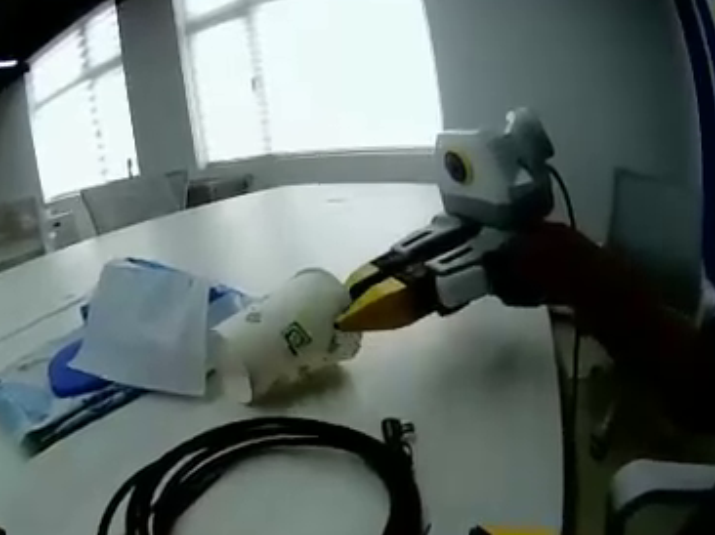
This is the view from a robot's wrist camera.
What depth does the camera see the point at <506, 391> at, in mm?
259 millimeters
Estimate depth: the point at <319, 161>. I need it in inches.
99.4 inches
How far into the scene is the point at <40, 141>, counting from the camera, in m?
3.545 meters
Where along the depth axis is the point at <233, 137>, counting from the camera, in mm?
2756 millimeters
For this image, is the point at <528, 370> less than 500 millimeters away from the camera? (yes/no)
yes
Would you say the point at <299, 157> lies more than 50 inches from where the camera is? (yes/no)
yes
